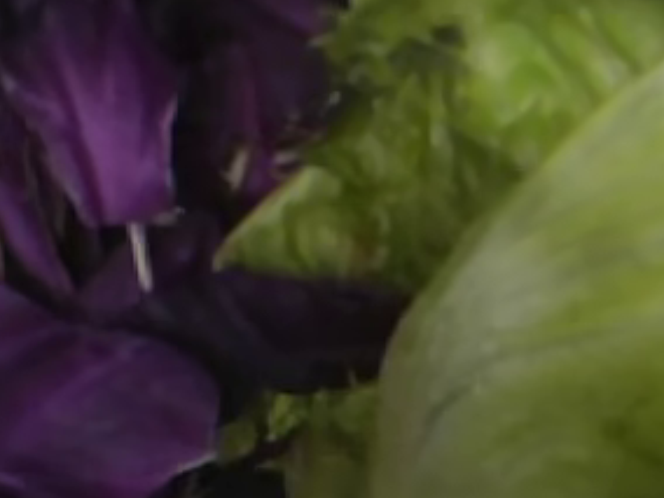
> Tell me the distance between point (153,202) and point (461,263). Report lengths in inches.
Approx. 1.8in.
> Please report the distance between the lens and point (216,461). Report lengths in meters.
Approx. 0.166m.
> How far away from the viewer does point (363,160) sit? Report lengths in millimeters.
Approx. 146mm.
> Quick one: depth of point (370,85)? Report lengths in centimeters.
Approx. 14.3cm.
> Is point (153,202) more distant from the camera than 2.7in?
Yes.
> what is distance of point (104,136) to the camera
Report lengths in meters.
Approx. 0.150m.
